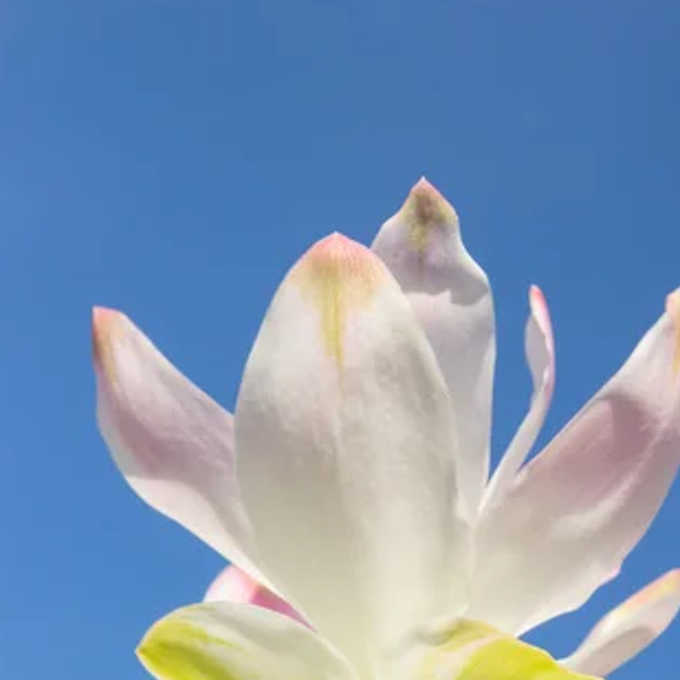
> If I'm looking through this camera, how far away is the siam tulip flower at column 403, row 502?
24.6 cm.
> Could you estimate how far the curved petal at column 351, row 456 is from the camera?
24.2 cm.
